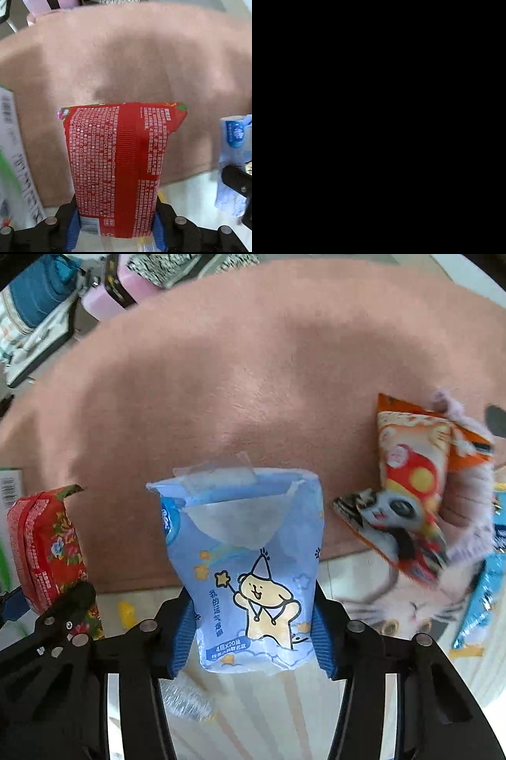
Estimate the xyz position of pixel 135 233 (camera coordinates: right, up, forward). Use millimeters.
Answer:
(7, -69, 86)

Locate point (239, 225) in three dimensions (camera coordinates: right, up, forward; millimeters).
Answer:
(236, -185, 208)

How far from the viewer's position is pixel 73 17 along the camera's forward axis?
166 millimetres

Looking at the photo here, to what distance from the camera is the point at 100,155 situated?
78 mm

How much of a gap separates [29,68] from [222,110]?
261mm

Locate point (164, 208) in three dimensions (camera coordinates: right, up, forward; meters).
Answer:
(0.025, -0.050, 0.086)

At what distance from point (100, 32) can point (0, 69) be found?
142mm

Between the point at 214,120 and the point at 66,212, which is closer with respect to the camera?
the point at 66,212

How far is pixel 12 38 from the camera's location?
155 mm

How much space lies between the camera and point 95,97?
17.4cm

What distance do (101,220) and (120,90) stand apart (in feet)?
0.45

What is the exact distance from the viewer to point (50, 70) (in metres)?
0.16

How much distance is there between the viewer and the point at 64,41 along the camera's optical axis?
165mm

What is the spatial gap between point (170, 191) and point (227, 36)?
0.27 m

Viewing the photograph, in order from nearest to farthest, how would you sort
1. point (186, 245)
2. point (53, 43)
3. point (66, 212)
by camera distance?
point (186, 245) → point (66, 212) → point (53, 43)

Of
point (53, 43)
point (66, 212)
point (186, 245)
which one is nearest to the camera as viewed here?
point (186, 245)

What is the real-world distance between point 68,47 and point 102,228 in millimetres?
190

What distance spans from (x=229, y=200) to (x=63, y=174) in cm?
20.9

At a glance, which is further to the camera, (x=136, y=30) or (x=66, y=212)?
(x=136, y=30)

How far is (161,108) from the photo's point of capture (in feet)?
0.28

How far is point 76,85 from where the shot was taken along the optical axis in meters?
0.17

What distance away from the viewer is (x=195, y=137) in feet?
0.63

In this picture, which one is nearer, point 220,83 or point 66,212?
point 66,212
